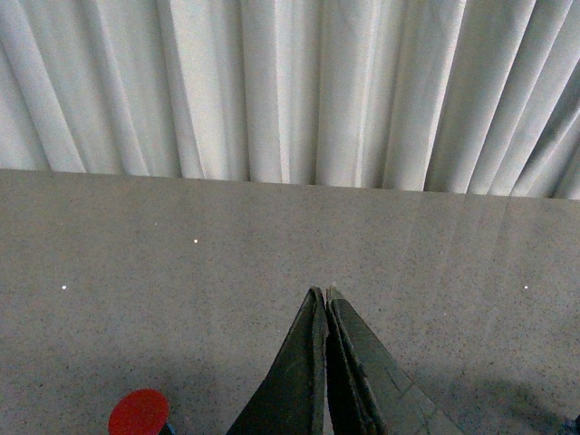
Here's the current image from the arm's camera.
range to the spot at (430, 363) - 358 mm.
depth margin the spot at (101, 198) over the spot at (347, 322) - 571 mm.
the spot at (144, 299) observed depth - 429 mm.
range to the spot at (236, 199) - 654 mm.
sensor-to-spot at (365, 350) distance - 74 mm.
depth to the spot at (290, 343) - 76 mm.
